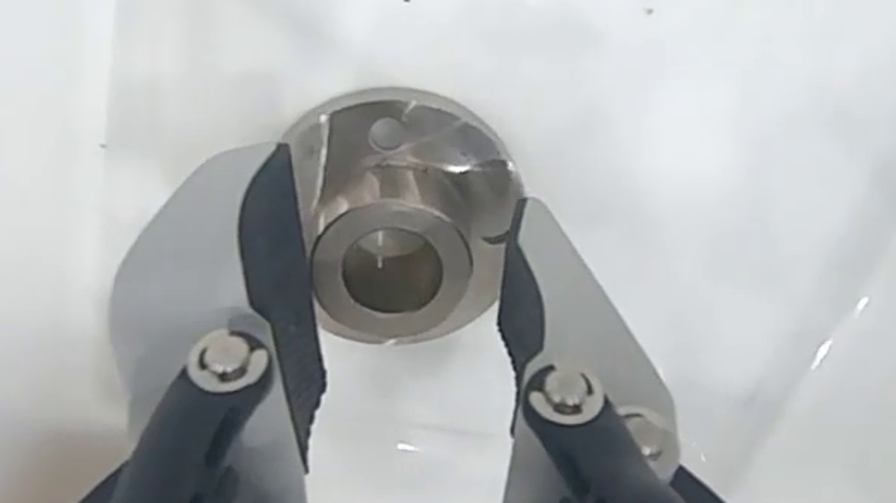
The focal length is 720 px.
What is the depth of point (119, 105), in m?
0.15
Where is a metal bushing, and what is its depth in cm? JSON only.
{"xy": [408, 192], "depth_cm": 13.7}
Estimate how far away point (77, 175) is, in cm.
15.2
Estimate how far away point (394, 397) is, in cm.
18.0
